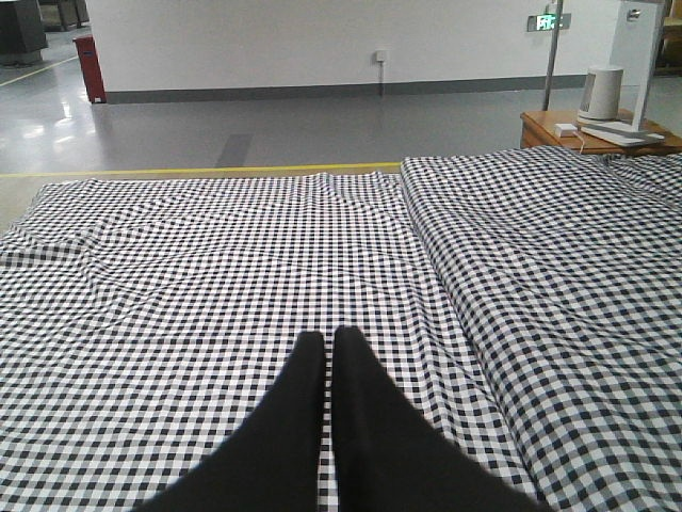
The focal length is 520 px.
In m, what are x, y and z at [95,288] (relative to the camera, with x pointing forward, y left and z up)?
(1.007, 0.444, -0.103)

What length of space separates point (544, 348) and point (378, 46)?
4.208 meters

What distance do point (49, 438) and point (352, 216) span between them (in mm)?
771

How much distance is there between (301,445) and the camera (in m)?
0.082

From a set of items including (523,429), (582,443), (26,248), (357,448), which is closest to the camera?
(357,448)

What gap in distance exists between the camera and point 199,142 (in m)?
3.608

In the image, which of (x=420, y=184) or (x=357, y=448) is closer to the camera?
(x=357, y=448)

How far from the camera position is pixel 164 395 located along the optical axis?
74.0cm

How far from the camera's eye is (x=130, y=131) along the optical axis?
3903mm

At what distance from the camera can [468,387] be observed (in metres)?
0.729

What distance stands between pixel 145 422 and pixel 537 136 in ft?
5.510

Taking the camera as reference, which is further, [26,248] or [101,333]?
[26,248]

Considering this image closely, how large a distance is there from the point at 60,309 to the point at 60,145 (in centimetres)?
312.5

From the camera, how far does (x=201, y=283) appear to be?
3.299 ft

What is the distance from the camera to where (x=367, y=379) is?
0.098 meters

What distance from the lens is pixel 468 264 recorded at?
0.913 metres

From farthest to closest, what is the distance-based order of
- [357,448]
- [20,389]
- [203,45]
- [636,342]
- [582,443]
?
[203,45] > [20,389] > [636,342] > [582,443] > [357,448]

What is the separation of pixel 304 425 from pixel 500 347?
691 mm

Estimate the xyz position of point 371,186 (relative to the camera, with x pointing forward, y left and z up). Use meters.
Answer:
(1.421, -0.114, 0.130)

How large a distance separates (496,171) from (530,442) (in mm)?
798

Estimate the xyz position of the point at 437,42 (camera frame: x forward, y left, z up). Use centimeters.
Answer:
(451.2, -92.3, 164.0)

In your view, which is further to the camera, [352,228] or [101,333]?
[352,228]

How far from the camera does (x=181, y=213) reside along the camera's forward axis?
1.303 metres
